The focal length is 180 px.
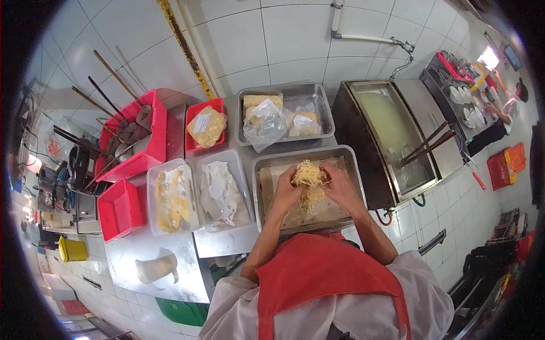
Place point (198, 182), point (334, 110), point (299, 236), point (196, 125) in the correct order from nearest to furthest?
point (299, 236)
point (198, 182)
point (196, 125)
point (334, 110)

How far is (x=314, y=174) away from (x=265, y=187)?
0.20 meters

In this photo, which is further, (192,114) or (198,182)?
(192,114)

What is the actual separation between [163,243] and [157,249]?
0.04 metres

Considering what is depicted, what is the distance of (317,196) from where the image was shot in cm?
56.8

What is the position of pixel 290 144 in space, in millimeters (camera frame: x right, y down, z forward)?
(51, -73, 624)

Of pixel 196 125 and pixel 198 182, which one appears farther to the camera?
pixel 196 125

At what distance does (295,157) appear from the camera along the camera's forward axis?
0.60m

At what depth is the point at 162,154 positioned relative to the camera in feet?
2.08

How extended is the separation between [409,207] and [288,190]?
1.45 metres

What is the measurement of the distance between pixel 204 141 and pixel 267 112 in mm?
257

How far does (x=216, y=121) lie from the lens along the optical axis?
1.965 ft

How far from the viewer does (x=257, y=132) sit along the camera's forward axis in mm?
586

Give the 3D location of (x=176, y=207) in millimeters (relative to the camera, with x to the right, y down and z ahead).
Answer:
(-336, 141, 501)

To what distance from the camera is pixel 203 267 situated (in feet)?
1.76

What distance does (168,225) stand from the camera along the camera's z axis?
1.584 ft

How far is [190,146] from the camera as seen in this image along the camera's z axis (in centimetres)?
64.6

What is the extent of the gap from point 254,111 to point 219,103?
175mm

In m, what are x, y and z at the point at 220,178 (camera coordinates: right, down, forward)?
(-0.171, 0.039, 0.507)

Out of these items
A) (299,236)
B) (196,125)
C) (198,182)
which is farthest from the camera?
(196,125)

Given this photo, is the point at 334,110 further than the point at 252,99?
Yes

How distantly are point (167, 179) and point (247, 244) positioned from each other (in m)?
0.36

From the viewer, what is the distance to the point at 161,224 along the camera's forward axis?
47.9 cm
